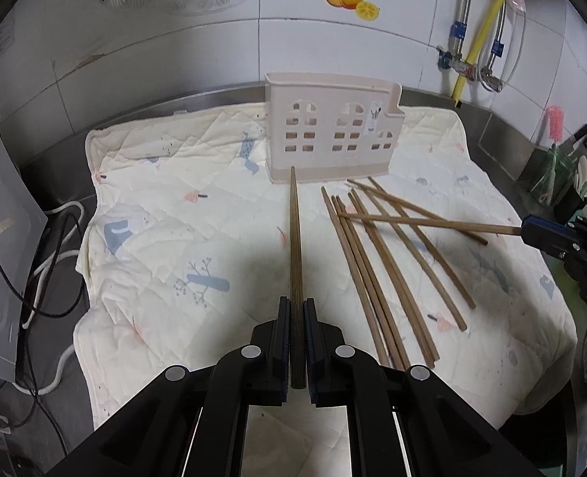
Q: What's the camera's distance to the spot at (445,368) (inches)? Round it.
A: 7
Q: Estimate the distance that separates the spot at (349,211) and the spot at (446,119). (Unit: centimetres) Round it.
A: 38
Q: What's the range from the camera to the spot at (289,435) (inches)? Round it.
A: 6
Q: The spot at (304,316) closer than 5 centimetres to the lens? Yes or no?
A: No.
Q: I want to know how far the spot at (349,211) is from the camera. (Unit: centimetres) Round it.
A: 30
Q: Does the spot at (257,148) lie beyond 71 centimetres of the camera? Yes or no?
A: No.
